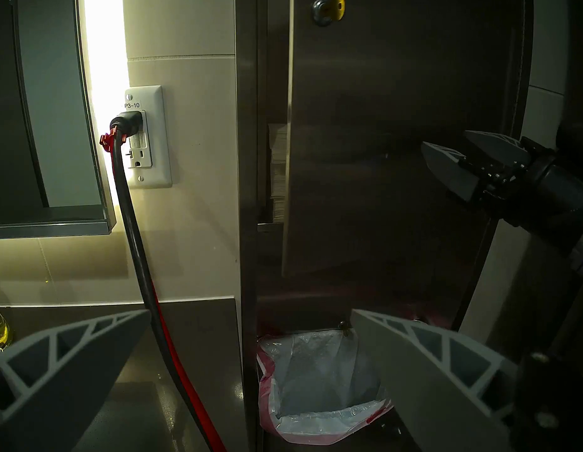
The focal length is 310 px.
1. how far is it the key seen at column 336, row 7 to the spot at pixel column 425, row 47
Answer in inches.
5.1 inches.
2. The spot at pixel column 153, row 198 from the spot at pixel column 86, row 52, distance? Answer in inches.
7.2 inches.
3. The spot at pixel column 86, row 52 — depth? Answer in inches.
10.1 inches.
